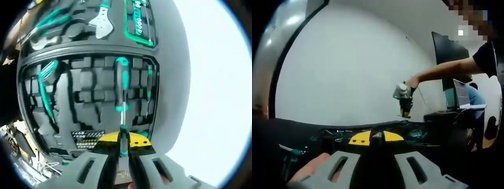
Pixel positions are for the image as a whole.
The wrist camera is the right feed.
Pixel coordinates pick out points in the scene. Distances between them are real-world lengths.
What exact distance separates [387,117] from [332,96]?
552mm

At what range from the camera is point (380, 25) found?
0.988 m

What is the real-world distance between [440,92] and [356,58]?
2326 mm

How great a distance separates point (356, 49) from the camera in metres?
0.717

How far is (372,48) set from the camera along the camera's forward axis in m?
0.832

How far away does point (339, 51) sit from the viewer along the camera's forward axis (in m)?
0.617

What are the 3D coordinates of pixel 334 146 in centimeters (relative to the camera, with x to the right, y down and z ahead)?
(-12.0, 13.7, 16.4)

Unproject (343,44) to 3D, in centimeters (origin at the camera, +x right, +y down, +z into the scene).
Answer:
(-34.7, -47.2, 63.8)

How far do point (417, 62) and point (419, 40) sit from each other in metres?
0.775

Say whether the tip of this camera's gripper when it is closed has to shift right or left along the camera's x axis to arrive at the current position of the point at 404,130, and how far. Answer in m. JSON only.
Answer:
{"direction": "right", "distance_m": 0.122}

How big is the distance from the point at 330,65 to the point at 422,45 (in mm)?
2130

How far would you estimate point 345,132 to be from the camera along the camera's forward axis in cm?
29.7

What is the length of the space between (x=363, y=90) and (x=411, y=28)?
169.2 centimetres

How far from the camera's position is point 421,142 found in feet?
0.892

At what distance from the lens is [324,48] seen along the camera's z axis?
1.749 feet

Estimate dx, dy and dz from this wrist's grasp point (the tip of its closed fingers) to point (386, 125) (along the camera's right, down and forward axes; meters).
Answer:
(0.047, 0.149, 0.384)

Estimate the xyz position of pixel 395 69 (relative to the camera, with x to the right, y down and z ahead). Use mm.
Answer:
(203, -303, 995)

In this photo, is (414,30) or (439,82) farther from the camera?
(439,82)

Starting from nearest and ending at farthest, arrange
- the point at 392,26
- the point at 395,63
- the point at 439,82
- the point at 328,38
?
the point at 328,38 → the point at 395,63 → the point at 392,26 → the point at 439,82

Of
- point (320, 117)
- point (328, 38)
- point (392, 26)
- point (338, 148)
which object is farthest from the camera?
point (392, 26)

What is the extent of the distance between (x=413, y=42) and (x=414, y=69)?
0.828 meters

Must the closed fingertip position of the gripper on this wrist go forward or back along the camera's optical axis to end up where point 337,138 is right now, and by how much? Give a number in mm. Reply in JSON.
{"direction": "forward", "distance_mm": 99}

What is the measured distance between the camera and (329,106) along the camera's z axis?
1.740ft

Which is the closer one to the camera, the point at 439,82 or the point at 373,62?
the point at 373,62

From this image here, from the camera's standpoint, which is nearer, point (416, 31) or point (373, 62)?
point (373, 62)

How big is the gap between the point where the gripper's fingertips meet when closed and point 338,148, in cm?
13.7

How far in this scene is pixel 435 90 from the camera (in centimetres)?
164.7
